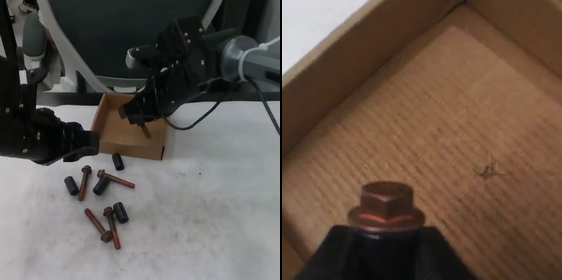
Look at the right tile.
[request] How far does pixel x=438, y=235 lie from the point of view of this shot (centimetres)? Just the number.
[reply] 11.0
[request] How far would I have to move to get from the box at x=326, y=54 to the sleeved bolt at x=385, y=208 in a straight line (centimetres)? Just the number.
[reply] 10.9
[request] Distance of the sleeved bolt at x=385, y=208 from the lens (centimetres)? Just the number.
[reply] 10.4
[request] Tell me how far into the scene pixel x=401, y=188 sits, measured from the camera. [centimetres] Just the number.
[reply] 11.0
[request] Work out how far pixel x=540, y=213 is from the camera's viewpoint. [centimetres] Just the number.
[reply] 19.2
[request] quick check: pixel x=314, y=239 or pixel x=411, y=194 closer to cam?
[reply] pixel x=411, y=194
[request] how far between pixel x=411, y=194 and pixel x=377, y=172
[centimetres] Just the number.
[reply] 9.7
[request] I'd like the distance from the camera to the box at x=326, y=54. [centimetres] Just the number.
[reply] 19.0
